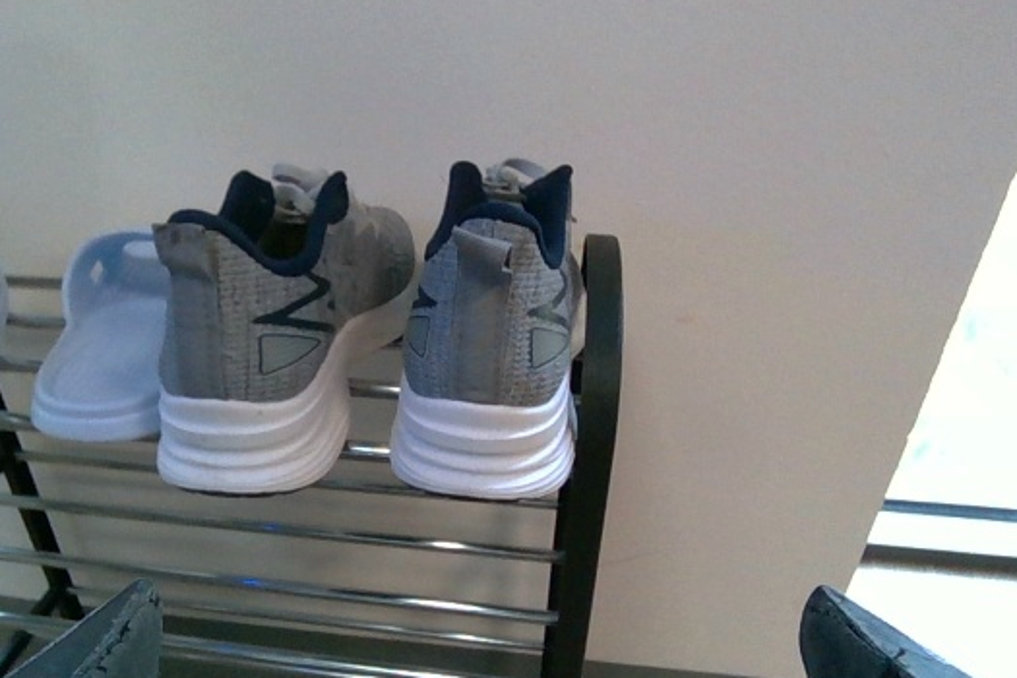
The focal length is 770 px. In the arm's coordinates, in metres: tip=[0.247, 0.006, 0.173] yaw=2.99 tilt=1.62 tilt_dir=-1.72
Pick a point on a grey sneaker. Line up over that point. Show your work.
Grey sneaker: at (295, 279)
Spot straight below the gripper: below the picture
Offset right in the picture ~ -0.062 m
Offset up in the picture ~ 0.239 m
Picture right, in the arm's axes = (cos(yaw), sin(yaw)) = (cos(2.99), sin(2.99)) = (-0.989, 0.151)
Picture up, in the arm's axes = (-sin(yaw), cos(yaw)) = (-0.151, -0.989)
Move = offset right * picture right + offset up * picture up = -0.062 * (-0.989, 0.151) + 0.239 * (-0.151, -0.989) = (0.025, -0.246) m
Target = tip + move = (0.247, 0.006) + (0.025, -0.246) = (0.272, -0.240) m
Distance to move = sqrt(0.025**2 + (-0.246)**2) = 0.247 m
Lined up before the move (within 0.02 m)? 0.247 >= 0.02, so no
